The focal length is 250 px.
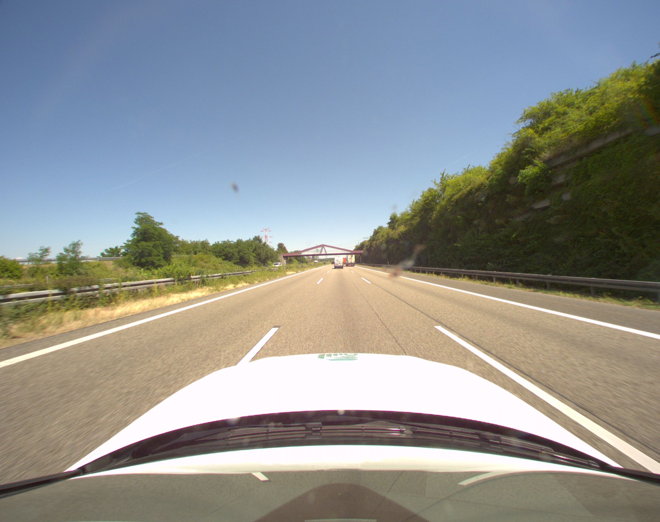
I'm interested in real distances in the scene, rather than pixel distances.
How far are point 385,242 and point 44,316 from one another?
208 ft

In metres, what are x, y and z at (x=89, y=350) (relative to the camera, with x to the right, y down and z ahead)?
(-4.36, 1.60, 4.39)

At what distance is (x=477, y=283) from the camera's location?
1581 centimetres

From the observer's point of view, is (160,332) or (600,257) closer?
(160,332)

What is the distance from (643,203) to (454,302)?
939cm

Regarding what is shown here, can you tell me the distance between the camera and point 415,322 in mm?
6058

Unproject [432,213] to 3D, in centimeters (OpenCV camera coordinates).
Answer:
(1400, -643, 3528)

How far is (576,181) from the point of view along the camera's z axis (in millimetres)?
13815

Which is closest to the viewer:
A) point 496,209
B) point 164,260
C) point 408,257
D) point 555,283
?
point 555,283

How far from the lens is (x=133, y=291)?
9.83 m

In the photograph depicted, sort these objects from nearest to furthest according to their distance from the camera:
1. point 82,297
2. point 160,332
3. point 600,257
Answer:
point 160,332 → point 82,297 → point 600,257

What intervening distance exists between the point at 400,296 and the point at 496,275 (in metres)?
8.27

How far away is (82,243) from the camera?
118ft

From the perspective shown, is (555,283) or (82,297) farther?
(555,283)

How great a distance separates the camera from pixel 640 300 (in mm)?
8172

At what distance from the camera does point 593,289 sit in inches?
376

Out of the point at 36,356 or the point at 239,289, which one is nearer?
the point at 36,356

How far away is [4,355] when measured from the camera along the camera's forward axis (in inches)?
164

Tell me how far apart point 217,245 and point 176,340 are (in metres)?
77.8

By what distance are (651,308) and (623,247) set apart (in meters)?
4.75

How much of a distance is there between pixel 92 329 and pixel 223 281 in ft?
33.2

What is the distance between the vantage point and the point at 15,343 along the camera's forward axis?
492 centimetres

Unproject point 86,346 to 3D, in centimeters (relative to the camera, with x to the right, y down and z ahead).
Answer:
(-459, 158, 458)
